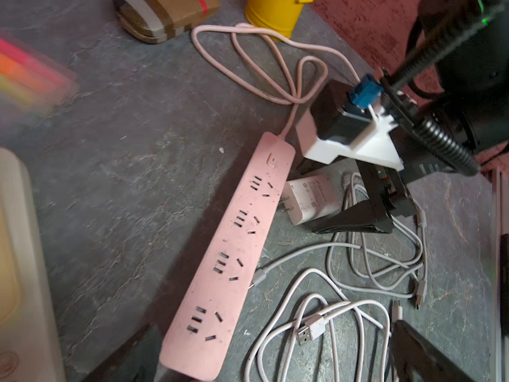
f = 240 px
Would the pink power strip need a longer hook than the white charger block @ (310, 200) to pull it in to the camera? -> no
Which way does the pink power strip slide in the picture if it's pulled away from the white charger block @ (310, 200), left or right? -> left
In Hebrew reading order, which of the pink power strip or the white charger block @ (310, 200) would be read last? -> the pink power strip
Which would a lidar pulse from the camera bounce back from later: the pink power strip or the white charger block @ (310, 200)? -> the white charger block
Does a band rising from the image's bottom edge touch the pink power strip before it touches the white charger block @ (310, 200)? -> yes
